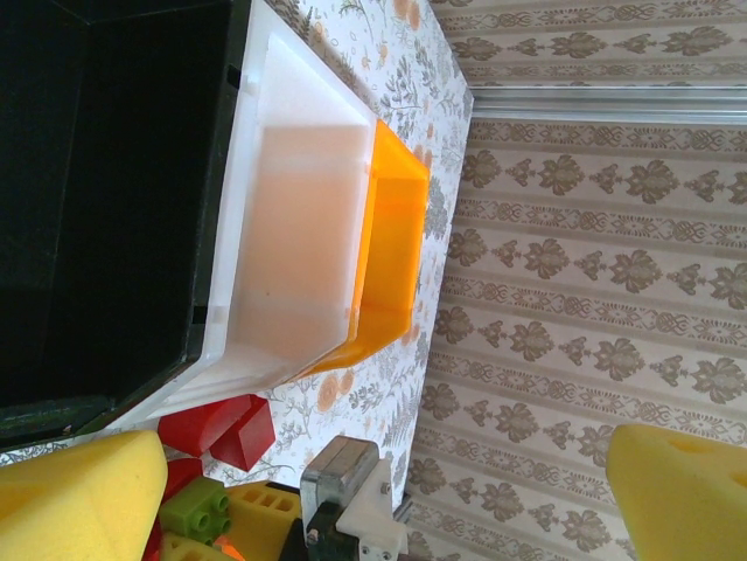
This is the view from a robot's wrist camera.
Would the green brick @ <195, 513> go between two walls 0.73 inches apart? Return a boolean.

False

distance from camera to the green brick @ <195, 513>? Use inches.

Roughly 9.6 inches.

